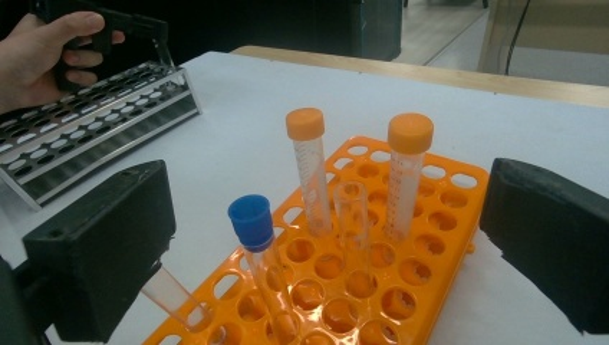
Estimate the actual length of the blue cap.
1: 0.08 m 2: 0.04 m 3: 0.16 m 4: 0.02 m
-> 4: 0.02 m
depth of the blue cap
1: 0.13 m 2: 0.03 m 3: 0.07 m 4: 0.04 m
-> 1: 0.13 m
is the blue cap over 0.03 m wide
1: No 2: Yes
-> 1: No
